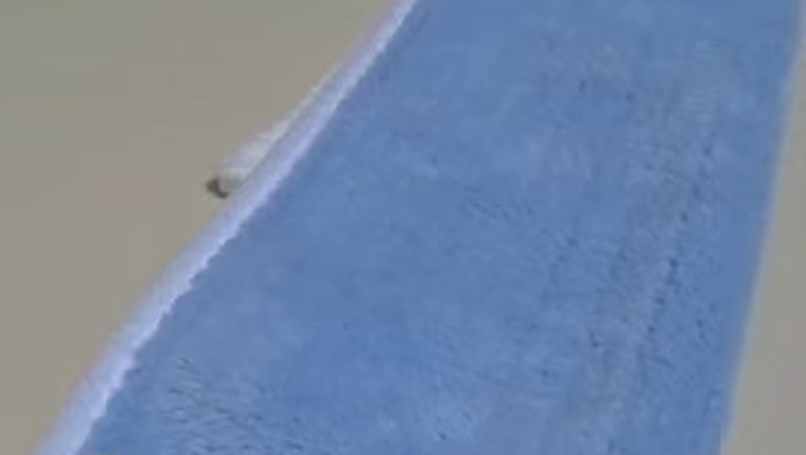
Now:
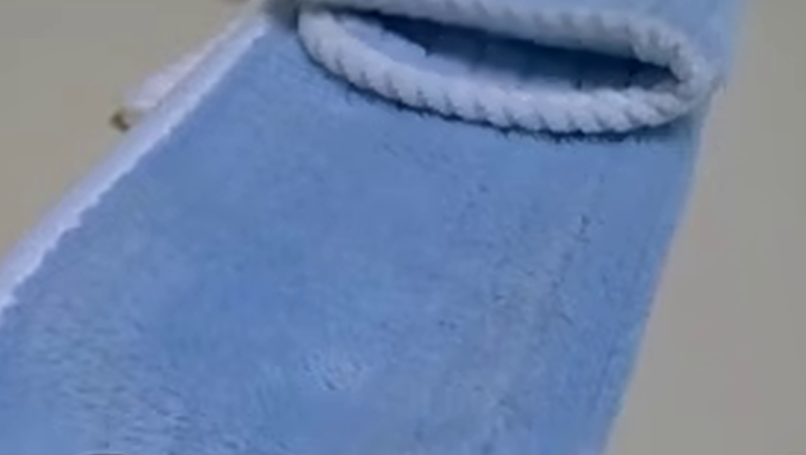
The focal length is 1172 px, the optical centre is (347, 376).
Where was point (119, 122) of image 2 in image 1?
[216, 189]
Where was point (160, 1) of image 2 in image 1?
[245, 70]
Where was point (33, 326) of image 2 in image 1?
[158, 388]
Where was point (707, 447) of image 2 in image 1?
out of view
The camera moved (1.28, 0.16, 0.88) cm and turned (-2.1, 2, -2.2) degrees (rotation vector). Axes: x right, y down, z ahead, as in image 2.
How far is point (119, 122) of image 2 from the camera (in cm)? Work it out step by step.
Match in image 1: (216, 189)
Lens distortion: small
With the camera's turn undone = (216, 189) rotated by (2.1, -2, 2.2) degrees = (182, 138)
Shift in x = 182 - 119 = 63 px
Pixels from centre = 182 - 347 = -165 px
Depth = (focal length * move right - pixels from centre * move ahead) / shift = (1172 * 1.28 - (-165) * 0.88) / 63 = (1500.16 - (-145.2)) / 63 = 1645.36 / 63 = 26.1 cm
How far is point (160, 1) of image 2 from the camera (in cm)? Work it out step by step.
Match in image 1: (245, 70)
Lens distortion: small
With the camera's turn undone = (245, 70) rotated by (2.1, -2, 2.2) degrees = (215, 18)
Shift in x = 215 - 160 = 55 px
Pixels from centre = 215 - 347 = -132 px
Depth = (focal length * move right - pixels from centre * move ahead) / shift = (1172 * 1.28 - (-132) * 0.88) / 55 = (1500.16 - (-116.16)) / 55 = 1616.32 / 55 = 29.4 cm
